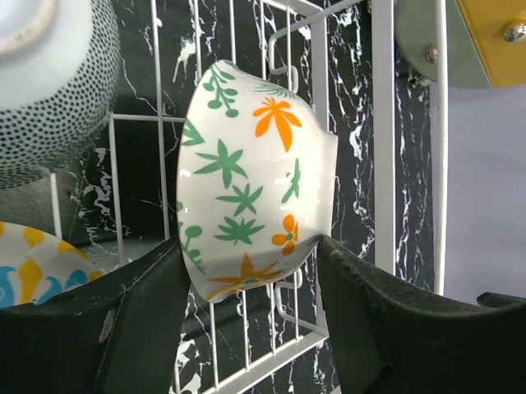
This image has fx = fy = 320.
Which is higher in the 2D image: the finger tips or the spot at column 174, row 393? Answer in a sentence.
In the 2D image, the finger tips appear higher than the spot at column 174, row 393.
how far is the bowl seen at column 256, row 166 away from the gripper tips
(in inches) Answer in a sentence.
Distance from the claw tips to the bowl seen at column 256, row 166 is estimated at 1.7 in.
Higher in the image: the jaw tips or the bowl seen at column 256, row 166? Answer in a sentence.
In the image, the bowl seen at column 256, row 166 appears higher than the jaw tips.
